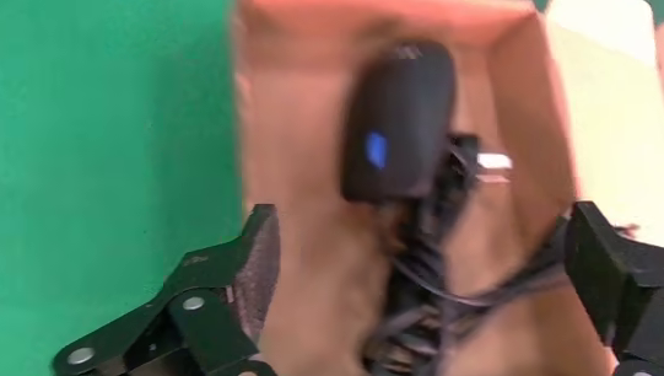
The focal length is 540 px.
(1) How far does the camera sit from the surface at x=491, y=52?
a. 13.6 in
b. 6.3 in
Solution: a
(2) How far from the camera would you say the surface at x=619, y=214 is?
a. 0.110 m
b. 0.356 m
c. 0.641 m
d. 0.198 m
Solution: b
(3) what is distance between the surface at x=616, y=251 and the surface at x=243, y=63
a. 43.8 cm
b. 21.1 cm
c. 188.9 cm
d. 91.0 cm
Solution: b
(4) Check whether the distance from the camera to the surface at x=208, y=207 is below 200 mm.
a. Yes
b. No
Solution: b
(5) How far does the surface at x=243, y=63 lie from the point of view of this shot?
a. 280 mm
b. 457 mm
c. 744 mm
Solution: a
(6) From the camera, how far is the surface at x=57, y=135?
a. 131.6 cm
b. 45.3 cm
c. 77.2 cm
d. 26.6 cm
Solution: d
